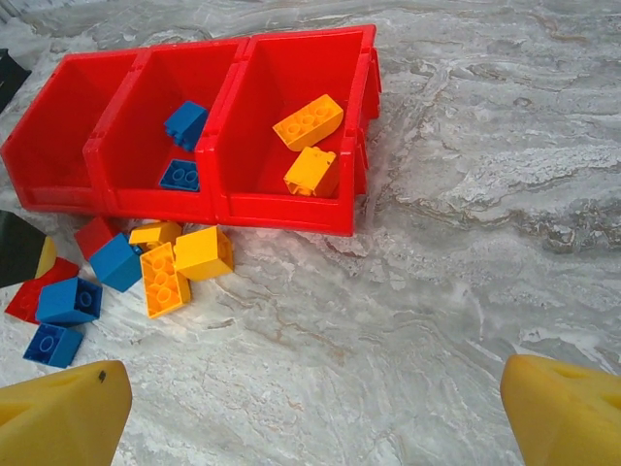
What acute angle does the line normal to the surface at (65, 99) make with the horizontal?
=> Around 3 degrees.
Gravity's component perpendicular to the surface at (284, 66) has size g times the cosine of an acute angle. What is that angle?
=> Around 86 degrees.
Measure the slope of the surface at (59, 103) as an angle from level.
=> Around 86 degrees.
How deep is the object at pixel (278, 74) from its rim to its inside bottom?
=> Around 7.5 cm.
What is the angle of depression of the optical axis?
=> Around 59 degrees.
